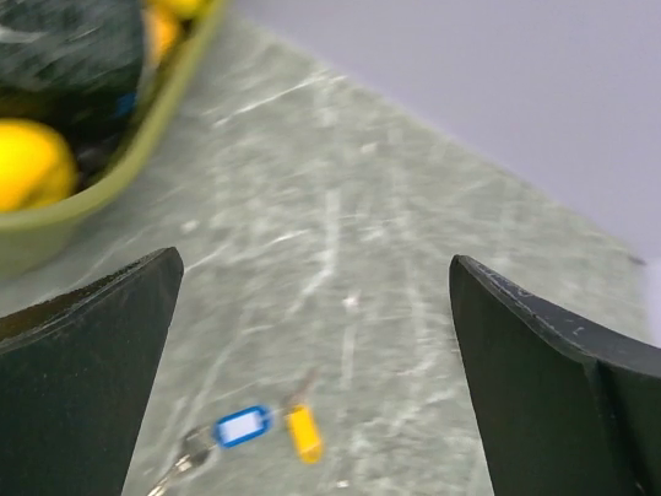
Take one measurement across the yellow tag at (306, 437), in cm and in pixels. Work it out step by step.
True size ≈ 4.9 cm
Endpoints: (295, 407), (315, 462)
Size in pixels = √((315 - 295)² + (462 - 407)²) = 59 px
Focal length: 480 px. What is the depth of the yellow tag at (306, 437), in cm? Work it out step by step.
Distance = focal length × true size / size in pixels = 480 × 4.9 / 59 = 39.9 cm
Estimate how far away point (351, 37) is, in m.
0.572
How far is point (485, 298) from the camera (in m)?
0.115
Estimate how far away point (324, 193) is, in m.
0.524
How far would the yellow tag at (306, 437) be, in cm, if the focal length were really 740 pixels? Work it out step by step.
Distance = focal length × true size / size in pixels = 740 × 4.9 / 59 = 61.5 cm
